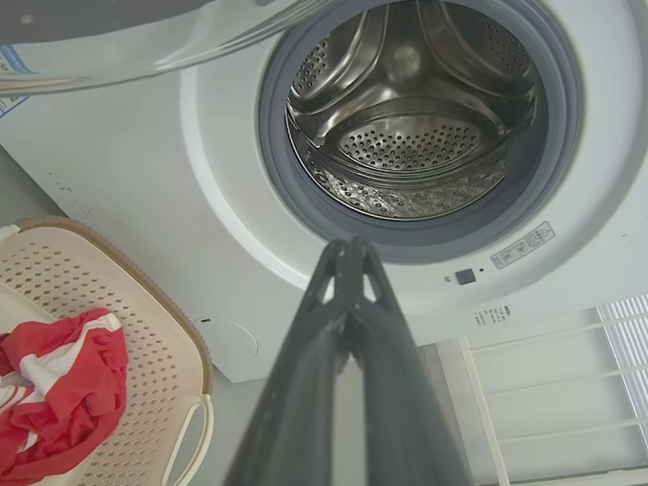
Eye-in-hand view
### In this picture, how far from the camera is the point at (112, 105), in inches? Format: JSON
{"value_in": 17.5}

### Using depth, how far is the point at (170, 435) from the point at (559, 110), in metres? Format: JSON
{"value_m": 0.563}

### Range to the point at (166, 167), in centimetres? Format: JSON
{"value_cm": 48.1}

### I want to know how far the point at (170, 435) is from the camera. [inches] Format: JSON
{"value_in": 19.4}

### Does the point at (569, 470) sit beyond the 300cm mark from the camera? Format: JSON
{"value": false}

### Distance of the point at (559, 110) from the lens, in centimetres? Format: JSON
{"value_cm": 38.3}

